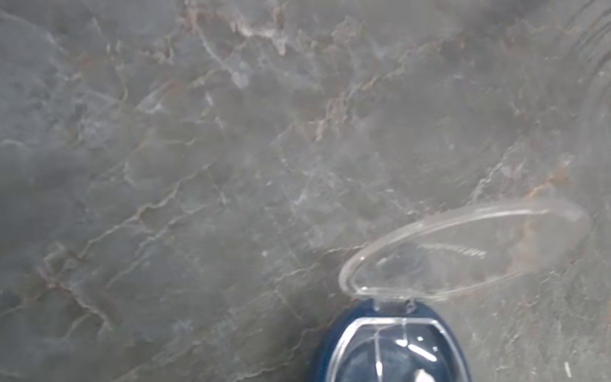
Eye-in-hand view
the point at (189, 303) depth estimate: 134 millimeters
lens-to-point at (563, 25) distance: 368 millimeters
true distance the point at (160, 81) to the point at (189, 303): 64 millimeters
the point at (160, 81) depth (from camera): 154 millimeters
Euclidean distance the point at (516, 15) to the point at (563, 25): 84 millimeters
